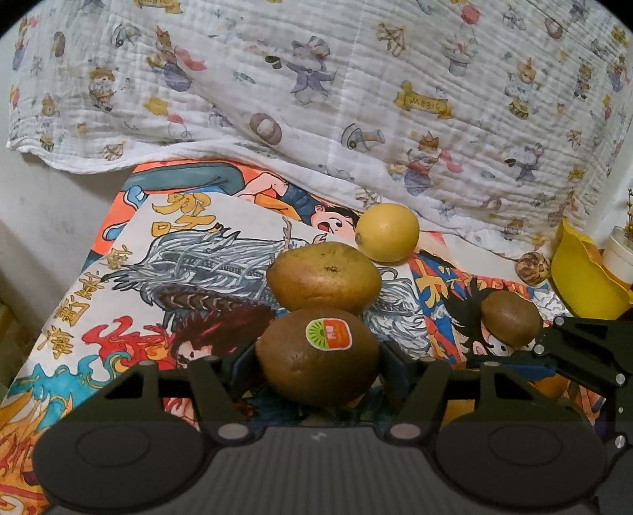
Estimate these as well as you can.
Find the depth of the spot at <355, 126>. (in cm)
From the viewpoint of this photo, the spot at <355, 126> is 28.1 centimetres away.
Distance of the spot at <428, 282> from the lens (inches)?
In camera coordinates, the spot at <428, 282> has a depth of 10.8 inches.
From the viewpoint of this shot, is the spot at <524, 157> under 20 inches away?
Yes.
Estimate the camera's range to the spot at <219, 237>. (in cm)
The spot at <219, 237> appears at a camera distance of 22.3 centimetres.
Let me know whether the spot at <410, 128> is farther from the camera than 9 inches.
Yes.
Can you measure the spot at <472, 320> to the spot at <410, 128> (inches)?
The estimated distance from the spot at <410, 128> to the spot at <472, 320> is 8.4 inches.
